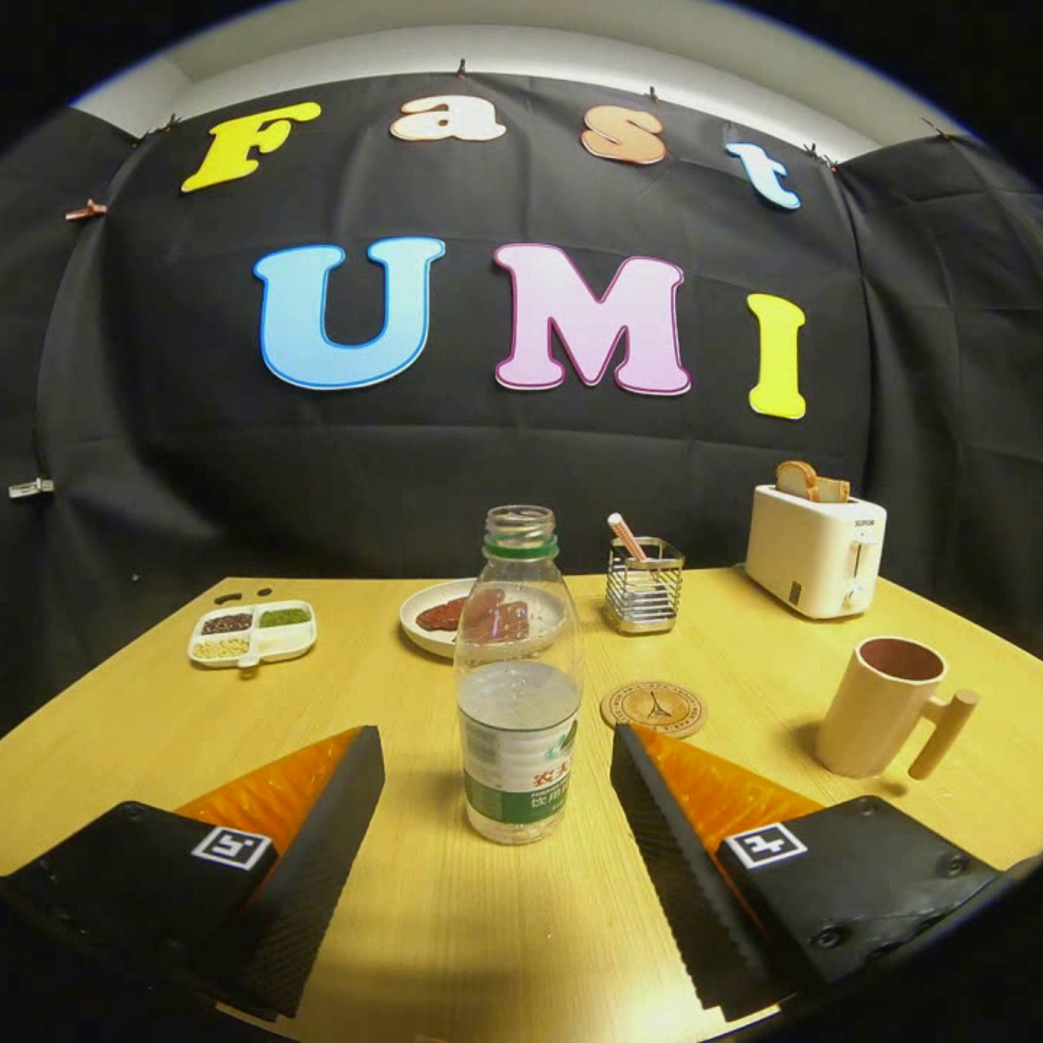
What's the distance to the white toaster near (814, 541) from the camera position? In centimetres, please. 51.9 centimetres.
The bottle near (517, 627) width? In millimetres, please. 55 millimetres.
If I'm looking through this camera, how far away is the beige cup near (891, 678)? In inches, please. 8.6 inches.
